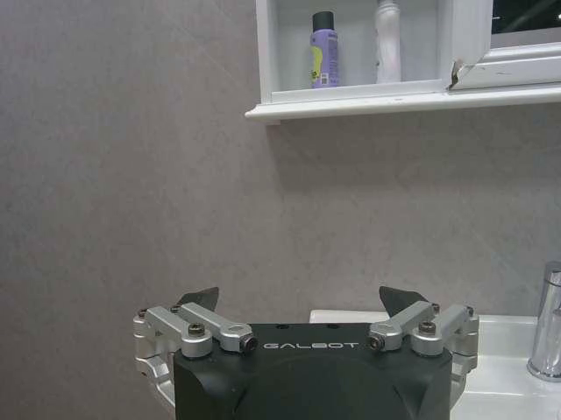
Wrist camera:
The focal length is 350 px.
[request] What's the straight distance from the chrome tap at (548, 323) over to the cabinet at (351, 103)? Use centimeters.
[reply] about 46.4 cm
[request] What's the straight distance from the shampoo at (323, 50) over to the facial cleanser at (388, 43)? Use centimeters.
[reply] about 10.0 cm
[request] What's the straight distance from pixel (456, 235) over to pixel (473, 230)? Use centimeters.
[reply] about 3.1 cm
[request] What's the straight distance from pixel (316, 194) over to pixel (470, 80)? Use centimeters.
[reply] about 30.6 cm
